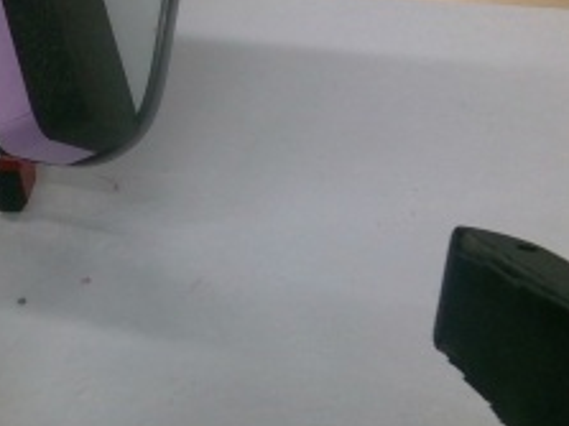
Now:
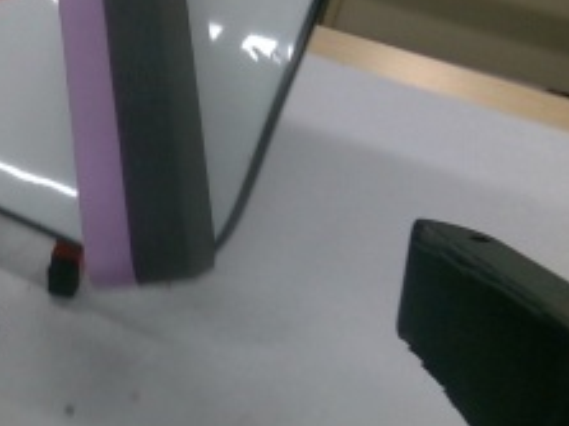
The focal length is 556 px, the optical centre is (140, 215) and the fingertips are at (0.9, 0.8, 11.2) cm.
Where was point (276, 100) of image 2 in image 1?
out of view
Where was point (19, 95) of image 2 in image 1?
out of view
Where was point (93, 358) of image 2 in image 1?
[43, 256]
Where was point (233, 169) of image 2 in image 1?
[141, 40]
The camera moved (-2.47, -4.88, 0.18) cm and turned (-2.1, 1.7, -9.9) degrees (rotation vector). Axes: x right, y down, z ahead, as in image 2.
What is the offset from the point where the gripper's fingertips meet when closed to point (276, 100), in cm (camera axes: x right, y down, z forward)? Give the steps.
In image 1: out of view, so can't triangulate
Depth: about 17.8 cm
Right of the camera = (x - centre x) * depth / focal length = (276 - 140) * 17.8 / 556 = 4.4 cm
Down from the camera = (y - centre y) * depth / focal length = (100 - 215) * 17.8 / 556 = -3.7 cm
From the fingertips = (right, down, depth) - fingertips = (4.4, -3.7, 17.8) - (0.9, 0.8, 11.2) = (3.5, -4.5, 6.6) cm
Between the fingers? no
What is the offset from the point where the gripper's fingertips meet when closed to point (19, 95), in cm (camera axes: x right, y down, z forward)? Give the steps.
In image 1: out of view, so can't triangulate
Depth: about 20.1 cm
Right of the camera = (x - centre x) * depth / focal length = (19 - 140) * 20.1 / 556 = -4.4 cm
Down from the camera = (y - centre y) * depth / focal length = (95 - 215) * 20.1 / 556 = -4.3 cm
From the fingertips = (right, down, depth) - fingertips = (-4.4, -4.3, 20.1) - (0.9, 0.8, 11.2) = (-5.3, -5.1, 8.9) cm
Between the fingers? no
